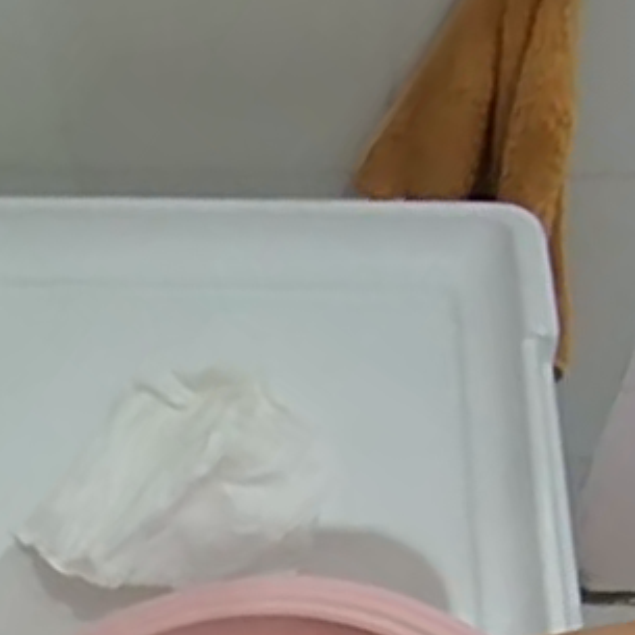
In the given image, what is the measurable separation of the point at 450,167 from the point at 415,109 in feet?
0.188

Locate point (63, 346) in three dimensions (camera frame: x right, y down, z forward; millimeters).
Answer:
(-166, 19, 773)

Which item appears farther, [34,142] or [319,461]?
[34,142]

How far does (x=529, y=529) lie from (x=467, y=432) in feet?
0.247

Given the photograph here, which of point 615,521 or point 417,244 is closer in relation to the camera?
point 417,244

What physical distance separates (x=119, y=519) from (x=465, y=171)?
0.404m

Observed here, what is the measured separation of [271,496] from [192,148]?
0.367 metres

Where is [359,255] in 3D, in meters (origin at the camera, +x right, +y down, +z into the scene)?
(0.028, -0.041, 0.823)

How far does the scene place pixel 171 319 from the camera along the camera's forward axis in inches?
31.21

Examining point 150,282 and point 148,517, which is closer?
point 148,517

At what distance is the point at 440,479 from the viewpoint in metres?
0.725

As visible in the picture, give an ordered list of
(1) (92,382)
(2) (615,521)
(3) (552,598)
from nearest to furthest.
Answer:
(3) (552,598)
(1) (92,382)
(2) (615,521)

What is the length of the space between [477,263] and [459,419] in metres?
0.112

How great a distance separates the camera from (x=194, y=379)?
76.8 centimetres

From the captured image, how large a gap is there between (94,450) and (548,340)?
0.288 m

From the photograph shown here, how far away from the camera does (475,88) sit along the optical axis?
2.886 ft

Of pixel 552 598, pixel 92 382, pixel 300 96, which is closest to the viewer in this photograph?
pixel 552 598

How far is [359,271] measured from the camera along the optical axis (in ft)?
2.693

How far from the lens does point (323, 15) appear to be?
0.869m

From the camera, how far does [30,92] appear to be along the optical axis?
0.941m

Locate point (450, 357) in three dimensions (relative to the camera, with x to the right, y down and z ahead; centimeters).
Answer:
(8.5, 2.7, 77.7)

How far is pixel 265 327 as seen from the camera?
796 millimetres

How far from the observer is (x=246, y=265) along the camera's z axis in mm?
817
